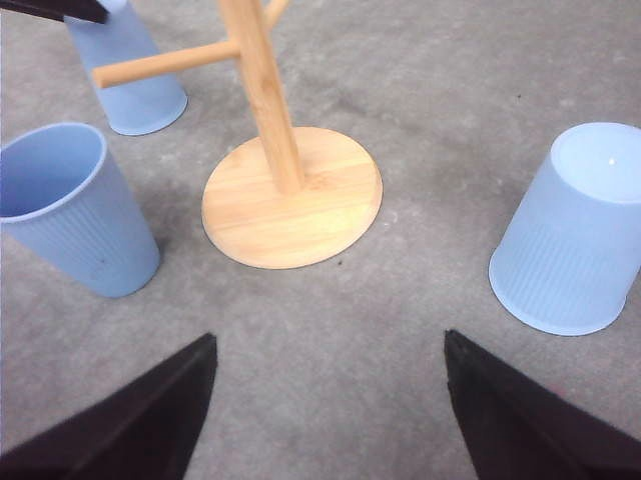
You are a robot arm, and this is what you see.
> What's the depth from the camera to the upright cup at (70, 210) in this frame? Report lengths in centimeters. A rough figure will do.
26 centimeters
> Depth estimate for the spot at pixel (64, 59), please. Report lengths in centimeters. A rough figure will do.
58 centimeters
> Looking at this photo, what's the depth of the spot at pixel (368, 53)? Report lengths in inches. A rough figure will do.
20 inches
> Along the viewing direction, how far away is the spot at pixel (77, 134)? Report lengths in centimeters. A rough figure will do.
30 centimeters
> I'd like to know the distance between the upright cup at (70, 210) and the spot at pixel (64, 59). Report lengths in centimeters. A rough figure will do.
42 centimeters
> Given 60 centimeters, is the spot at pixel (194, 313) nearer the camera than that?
Yes
